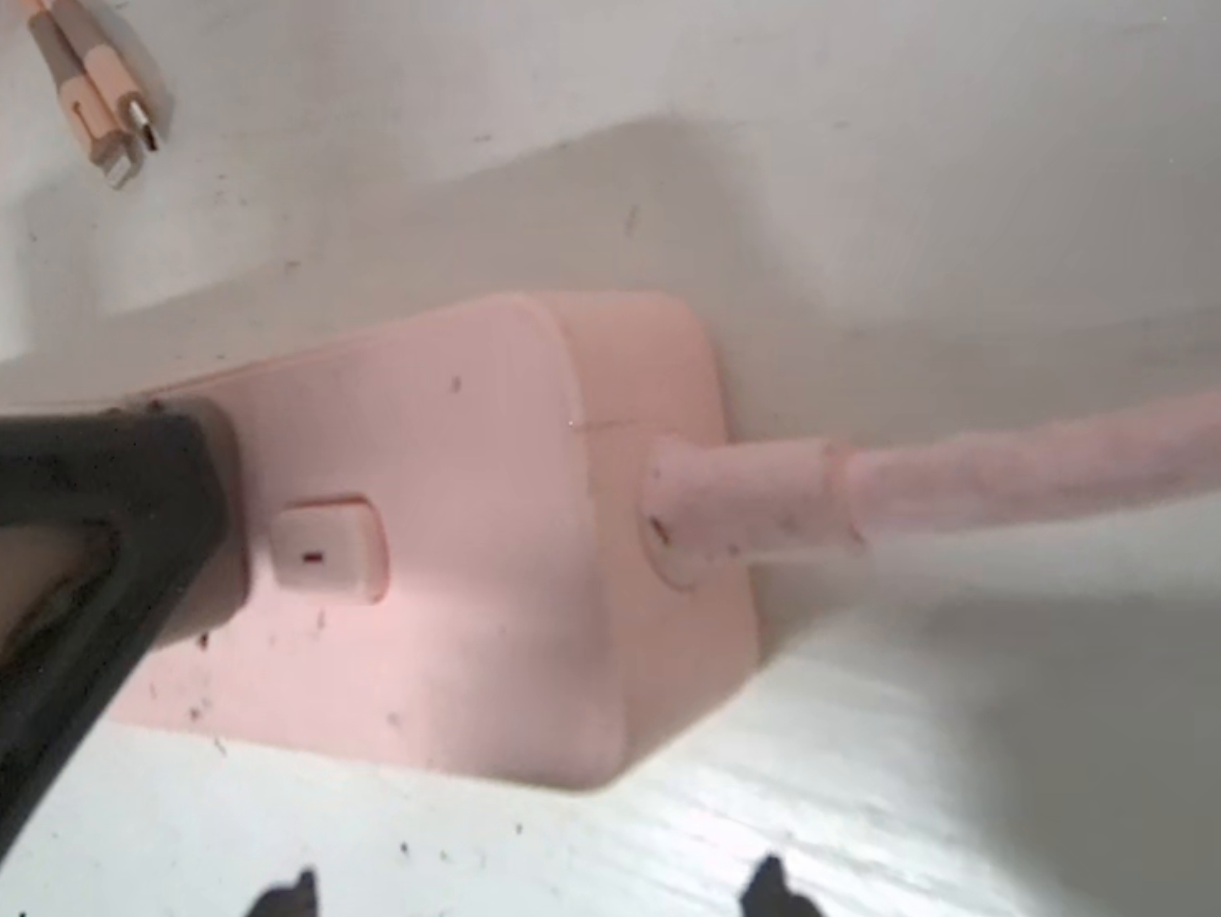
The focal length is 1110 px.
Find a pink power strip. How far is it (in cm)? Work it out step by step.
Location: (467, 628)
Opposite edges: (424, 767), (486, 298)
Size in the image = sqrt((486 - 424)^2 + (767 - 298)^2) = 473 px
Actual size: about 4.6 cm
Depth = focal length * actual size / size in the image = 1110 * 4.6 / 473 = 10.8 cm
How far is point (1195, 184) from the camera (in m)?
0.089
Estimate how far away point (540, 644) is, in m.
0.104
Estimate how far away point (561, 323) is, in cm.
10.2
